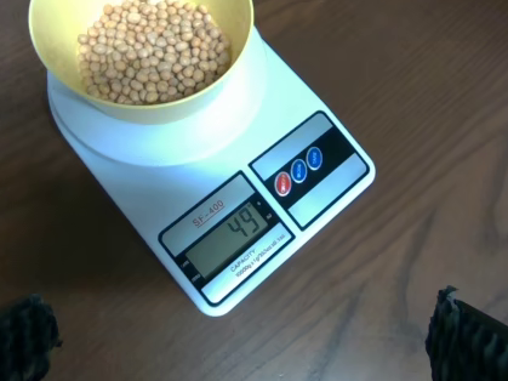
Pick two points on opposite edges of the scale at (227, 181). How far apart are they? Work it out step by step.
Physical span ≈ 15.1 cm
Edges: (119, 208), (288, 67)
Apparent span = √((288 − 119)² + (208 − 67)²) = 220 px
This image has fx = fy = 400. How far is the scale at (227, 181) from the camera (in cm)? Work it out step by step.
Depth = focal length × physical span ÷ apparent span = 400 × 15.1 ÷ 220 = 27.5 cm
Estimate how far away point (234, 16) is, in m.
0.240
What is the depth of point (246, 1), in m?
0.222
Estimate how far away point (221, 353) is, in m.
0.238
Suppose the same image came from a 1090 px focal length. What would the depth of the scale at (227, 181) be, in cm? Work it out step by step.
Depth = focal length × physical span ÷ apparent span = 1090 × 15.1 ÷ 220 = 74.8 cm
